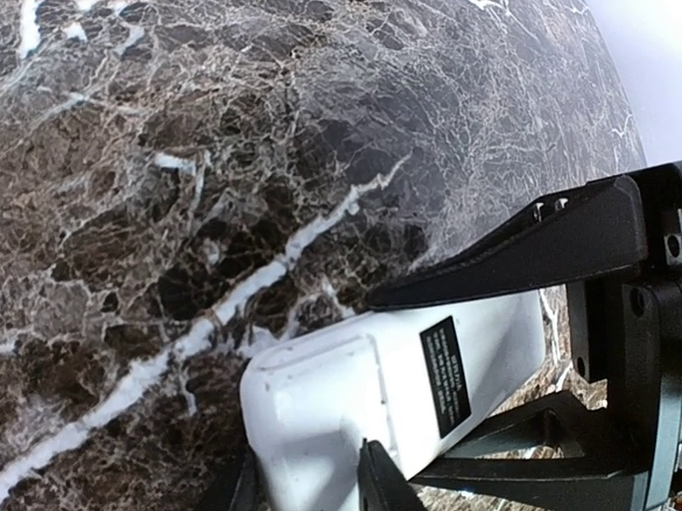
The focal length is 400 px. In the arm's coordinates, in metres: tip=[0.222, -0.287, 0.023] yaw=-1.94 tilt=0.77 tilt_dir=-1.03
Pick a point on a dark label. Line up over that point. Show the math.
Dark label: at (440, 340)
Spot straight below the gripper: (308, 459)
Error right in the image ≈ 0.045 m
Error up in the image ≈ 0.029 m
Image right, in the arm's axes = (cos(yaw), sin(yaw)) = (cos(-1.94), sin(-1.94)) = (-0.361, -0.933)
Image up, in the arm's axes = (-sin(yaw), cos(yaw)) = (0.933, -0.361)
Move = error right · image right + error up · image up = 0.045 · (-0.361, -0.933) + 0.029 · (0.933, -0.361) = (0.011, -0.052) m
Target = tip + move = (0.222, -0.287) + (0.011, -0.052) = (0.233, -0.339) m
Length of the move = √(0.011² + (-0.052)²) = 0.053 m
Lined up to begin with (within 0.02 m)? 0.053 ≥ 0.02, so no
